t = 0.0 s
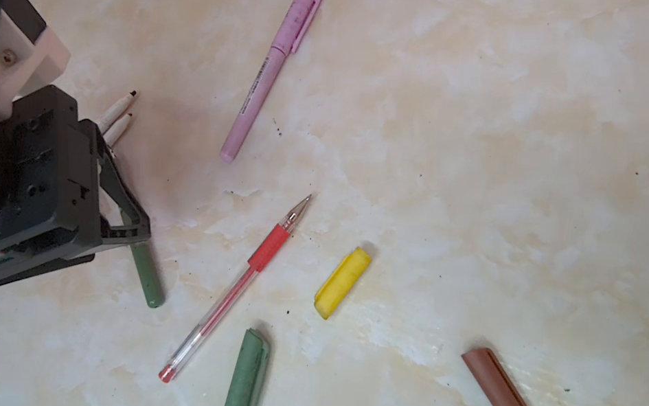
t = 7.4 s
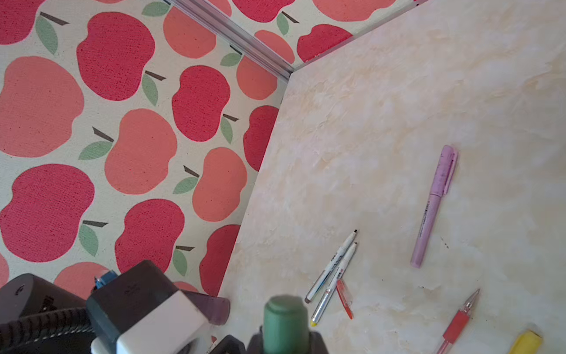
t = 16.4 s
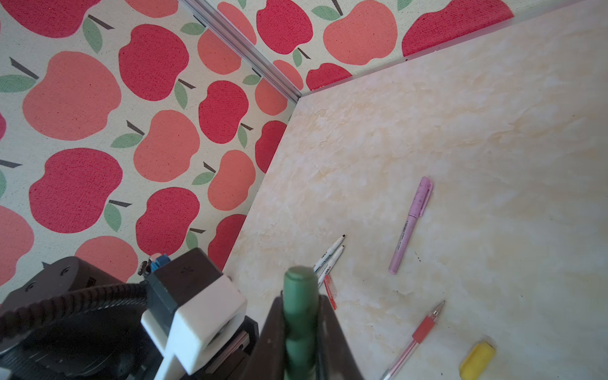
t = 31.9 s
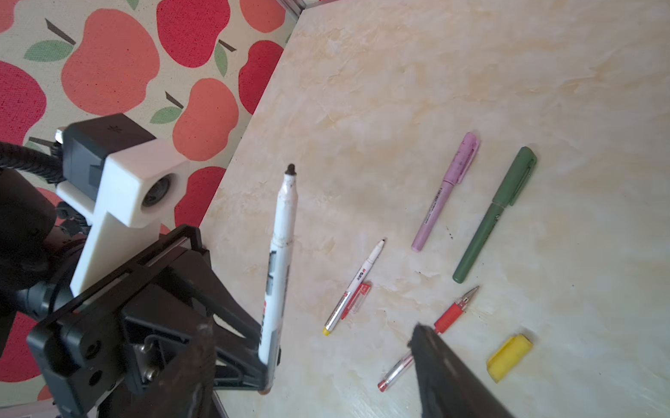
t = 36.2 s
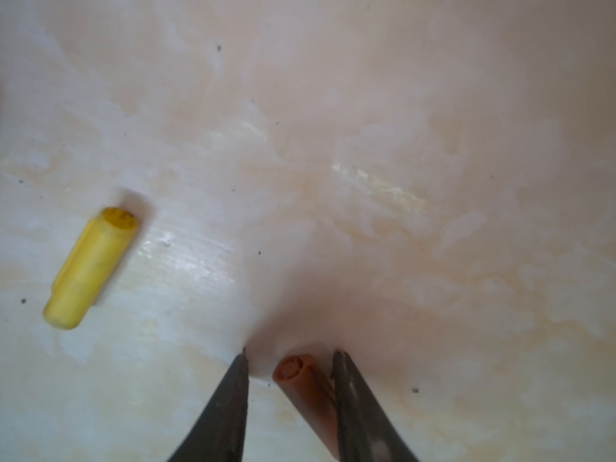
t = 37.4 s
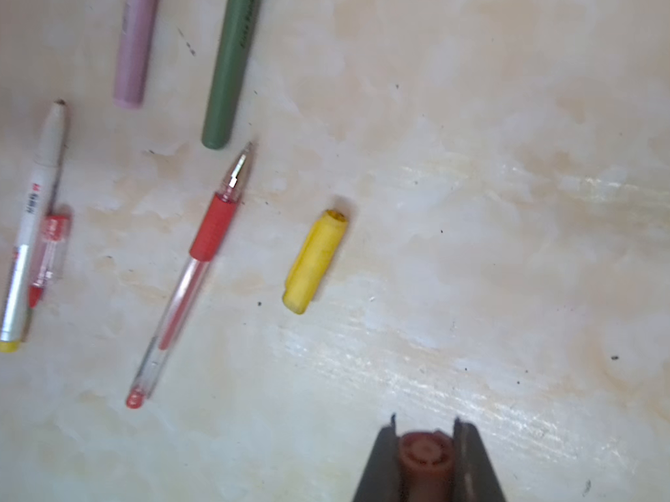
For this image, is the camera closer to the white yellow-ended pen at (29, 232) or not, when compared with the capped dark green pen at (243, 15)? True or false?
false

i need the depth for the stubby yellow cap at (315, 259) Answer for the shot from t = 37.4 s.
Its depth is about 0.18 m.

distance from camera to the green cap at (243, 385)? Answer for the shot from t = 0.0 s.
0.26 m from the camera.

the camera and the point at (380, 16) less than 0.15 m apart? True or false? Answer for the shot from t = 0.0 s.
false

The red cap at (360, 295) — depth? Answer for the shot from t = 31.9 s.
That's 0.36 m.

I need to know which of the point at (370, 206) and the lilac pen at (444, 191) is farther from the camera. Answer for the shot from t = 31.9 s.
The point at (370, 206) is the farther one.

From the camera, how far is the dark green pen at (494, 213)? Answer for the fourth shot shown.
Maybe 0.29 m.

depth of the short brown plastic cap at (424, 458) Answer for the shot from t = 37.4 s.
Depth: 0.08 m.

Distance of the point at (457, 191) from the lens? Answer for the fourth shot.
Maybe 0.33 m.

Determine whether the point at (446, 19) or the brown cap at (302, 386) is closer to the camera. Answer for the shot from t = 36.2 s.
Pretty sure it's the point at (446, 19).

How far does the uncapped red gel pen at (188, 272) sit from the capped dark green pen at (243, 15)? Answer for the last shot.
About 0.11 m apart.

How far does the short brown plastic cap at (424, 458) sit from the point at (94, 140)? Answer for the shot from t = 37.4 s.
The distance is about 0.22 m.

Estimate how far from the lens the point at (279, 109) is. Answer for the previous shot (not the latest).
That's 0.07 m.

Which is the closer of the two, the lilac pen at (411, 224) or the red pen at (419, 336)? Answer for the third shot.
Going with the red pen.

